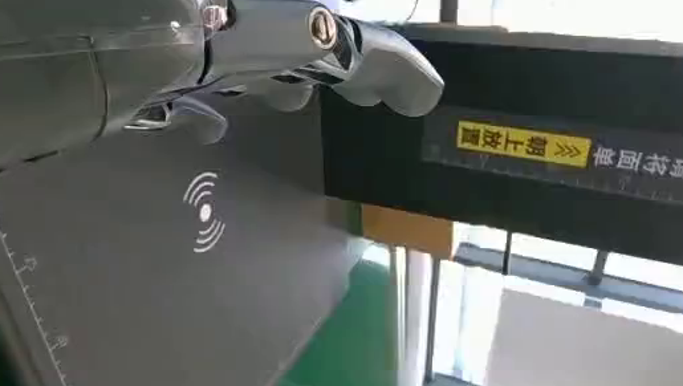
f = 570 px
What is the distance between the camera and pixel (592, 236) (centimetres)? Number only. 41.3
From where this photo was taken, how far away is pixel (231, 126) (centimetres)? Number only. 37.5
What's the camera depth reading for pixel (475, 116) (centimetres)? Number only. 41.6
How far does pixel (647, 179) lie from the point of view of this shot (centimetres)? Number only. 37.9
